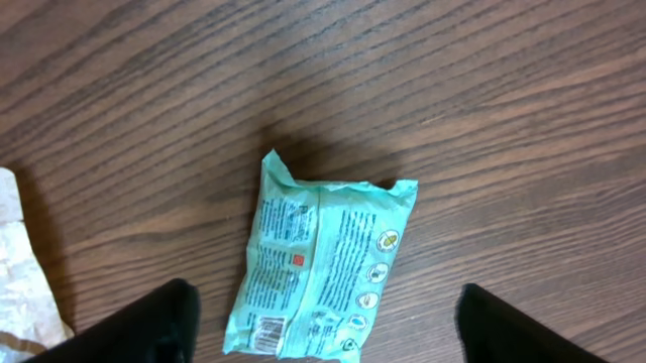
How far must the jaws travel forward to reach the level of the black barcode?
About 5.3 centimeters along the axis.
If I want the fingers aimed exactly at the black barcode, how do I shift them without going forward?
Correction is 3.0 centimeters to the left and 8.4 centimeters down.
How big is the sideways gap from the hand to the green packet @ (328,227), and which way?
Best guess: 0.3 centimeters to the right.
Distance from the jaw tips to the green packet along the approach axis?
The green packet is 5.6 centimeters ahead.
